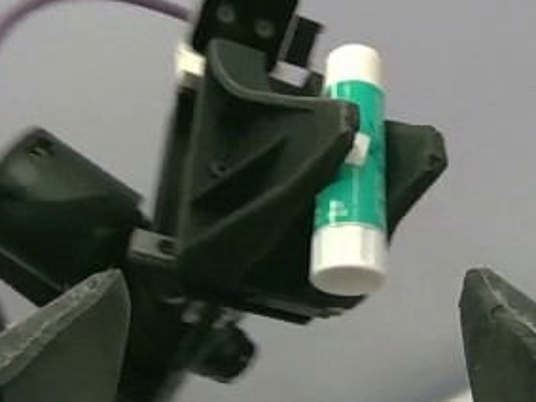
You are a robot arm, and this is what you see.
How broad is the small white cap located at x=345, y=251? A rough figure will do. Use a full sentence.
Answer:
For the small white cap located at x=345, y=251, the width is 2 cm.
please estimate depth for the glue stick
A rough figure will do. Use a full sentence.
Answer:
The distance from the camera to the glue stick is 20 cm.
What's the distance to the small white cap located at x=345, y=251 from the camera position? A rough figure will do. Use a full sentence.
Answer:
Seen from the camera, the small white cap located at x=345, y=251 lies at a depth of 20 cm.
